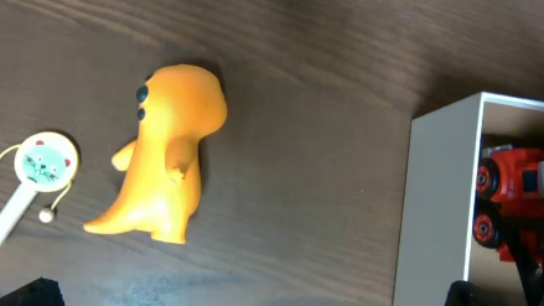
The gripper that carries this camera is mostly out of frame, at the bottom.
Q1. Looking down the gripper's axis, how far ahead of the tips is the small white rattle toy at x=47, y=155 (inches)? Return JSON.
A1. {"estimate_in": 9.1}

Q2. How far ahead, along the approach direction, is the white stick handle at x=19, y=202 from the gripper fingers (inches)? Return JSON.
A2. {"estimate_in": 8.2}

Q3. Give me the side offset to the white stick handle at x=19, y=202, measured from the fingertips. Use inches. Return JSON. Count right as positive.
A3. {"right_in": -7.4}

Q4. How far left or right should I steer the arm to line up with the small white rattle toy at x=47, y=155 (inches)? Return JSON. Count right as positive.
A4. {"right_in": -6.6}

